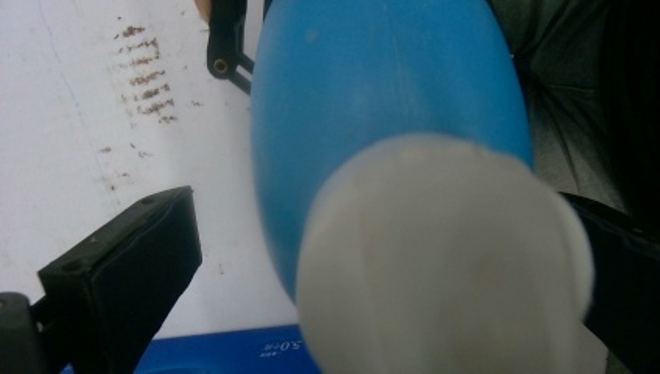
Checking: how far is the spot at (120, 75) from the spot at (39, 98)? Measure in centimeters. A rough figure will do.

~7cm.

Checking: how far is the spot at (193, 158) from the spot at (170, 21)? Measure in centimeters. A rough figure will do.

~10cm.

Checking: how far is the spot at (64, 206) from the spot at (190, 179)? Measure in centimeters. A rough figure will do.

~11cm.

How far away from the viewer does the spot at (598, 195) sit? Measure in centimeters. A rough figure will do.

~36cm.

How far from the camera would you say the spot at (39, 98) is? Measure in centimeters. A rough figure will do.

~26cm.

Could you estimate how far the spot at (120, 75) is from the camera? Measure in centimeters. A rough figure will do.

~26cm.

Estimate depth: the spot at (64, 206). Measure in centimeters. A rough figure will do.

~28cm.

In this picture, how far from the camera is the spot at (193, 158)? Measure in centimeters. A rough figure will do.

~27cm.

